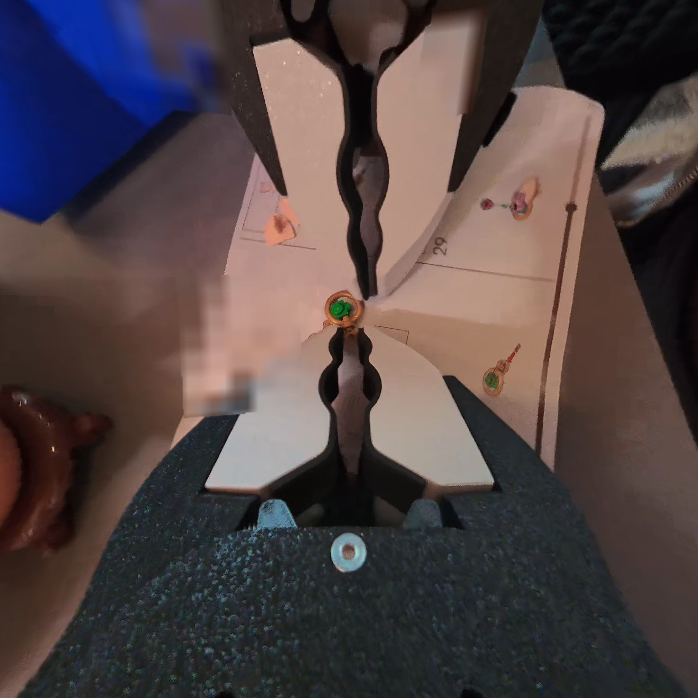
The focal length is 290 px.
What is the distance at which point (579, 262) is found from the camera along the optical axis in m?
0.14

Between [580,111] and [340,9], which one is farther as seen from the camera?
[580,111]

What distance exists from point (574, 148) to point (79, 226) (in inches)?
11.27

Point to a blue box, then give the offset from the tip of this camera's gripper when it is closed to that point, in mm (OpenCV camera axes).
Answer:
[75, 94], offset (-132, -114, -3)

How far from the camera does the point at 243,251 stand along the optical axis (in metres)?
0.17

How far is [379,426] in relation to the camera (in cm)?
7.7

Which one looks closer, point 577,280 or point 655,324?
point 577,280

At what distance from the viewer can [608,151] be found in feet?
1.04

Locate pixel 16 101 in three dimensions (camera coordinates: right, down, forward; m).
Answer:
(-0.150, -0.111, 0.132)

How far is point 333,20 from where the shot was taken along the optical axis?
0.09 metres

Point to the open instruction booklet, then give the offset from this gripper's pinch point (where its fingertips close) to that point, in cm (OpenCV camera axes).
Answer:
[472, 302], offset (5.9, -1.4, -0.3)

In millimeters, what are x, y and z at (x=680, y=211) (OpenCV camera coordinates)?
(217, -90, 192)

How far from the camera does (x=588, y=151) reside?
0.462 feet

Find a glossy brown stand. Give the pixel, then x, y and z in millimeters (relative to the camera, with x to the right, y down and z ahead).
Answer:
(34, 464), at (-149, 55, 139)

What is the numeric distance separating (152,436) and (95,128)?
0.551ft

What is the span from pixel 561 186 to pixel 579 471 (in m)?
0.13

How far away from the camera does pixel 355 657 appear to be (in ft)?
0.13

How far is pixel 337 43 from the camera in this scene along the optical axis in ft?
0.33

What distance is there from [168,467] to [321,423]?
0.04 meters

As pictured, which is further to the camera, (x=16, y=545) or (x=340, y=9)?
(x=16, y=545)
